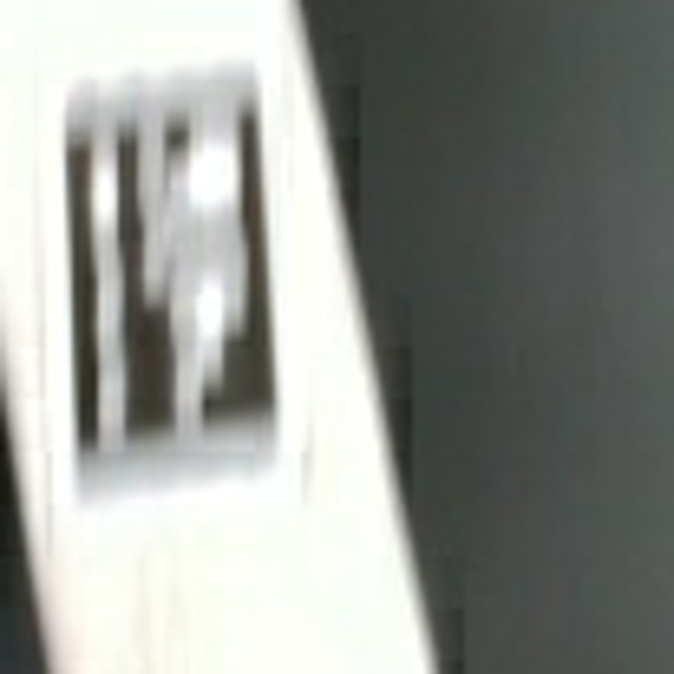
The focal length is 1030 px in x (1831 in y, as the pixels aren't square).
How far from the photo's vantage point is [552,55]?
0.145m

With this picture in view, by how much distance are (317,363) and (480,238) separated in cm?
4.7

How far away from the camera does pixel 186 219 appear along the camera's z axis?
0.328ft

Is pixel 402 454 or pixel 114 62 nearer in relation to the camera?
pixel 114 62

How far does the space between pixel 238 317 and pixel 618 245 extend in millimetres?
64

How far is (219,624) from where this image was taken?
0.095 m

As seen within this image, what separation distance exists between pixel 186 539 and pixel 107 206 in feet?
0.066

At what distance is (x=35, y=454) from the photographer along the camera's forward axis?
0.312ft

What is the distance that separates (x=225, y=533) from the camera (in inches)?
3.79

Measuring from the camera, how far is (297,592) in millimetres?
96

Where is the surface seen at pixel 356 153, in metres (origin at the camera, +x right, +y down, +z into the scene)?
(0.003, -0.014, 0.140)

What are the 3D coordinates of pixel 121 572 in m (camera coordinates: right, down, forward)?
(-0.020, 0.012, 0.094)

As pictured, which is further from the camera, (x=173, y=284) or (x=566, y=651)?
(x=566, y=651)

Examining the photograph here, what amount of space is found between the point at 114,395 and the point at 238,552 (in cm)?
1.5

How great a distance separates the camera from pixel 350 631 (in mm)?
96

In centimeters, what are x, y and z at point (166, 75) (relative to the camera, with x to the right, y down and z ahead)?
(-1.7, -1.5, 10.2)

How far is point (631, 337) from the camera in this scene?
0.141 m

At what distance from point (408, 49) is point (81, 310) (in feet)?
0.198

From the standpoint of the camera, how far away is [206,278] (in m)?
0.099

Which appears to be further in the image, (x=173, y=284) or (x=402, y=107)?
(x=402, y=107)
